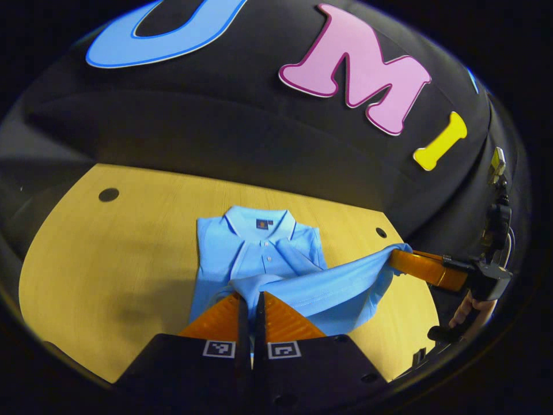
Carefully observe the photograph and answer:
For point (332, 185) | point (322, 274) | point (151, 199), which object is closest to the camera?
point (322, 274)

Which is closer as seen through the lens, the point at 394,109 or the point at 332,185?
the point at 394,109

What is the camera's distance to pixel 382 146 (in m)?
0.397

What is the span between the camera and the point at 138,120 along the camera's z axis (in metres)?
0.255

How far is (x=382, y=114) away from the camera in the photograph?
31.5 centimetres

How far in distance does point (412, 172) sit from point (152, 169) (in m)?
0.804

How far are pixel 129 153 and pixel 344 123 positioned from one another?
49.7cm

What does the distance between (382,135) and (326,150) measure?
15.7 centimetres

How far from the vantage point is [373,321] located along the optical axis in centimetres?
28.2

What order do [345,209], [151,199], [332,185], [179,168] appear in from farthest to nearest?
1. [345,209]
2. [332,185]
3. [179,168]
4. [151,199]

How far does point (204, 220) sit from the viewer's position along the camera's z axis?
34.8 cm

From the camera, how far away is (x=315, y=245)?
39.7 cm

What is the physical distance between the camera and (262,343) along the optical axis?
66 millimetres

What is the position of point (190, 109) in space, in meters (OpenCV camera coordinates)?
(-0.150, -0.204, 0.269)

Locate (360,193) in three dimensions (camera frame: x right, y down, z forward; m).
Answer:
(0.273, -0.053, 0.562)

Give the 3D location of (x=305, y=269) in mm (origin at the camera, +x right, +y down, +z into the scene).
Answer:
(57, 132, 332)

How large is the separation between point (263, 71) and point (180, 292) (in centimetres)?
41.9

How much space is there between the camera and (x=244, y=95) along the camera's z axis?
26.4 cm

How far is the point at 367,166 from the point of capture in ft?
1.493

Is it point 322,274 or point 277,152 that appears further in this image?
point 277,152

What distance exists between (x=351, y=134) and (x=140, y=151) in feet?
1.588

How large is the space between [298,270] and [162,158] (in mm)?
410

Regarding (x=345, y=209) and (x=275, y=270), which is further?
(x=345, y=209)
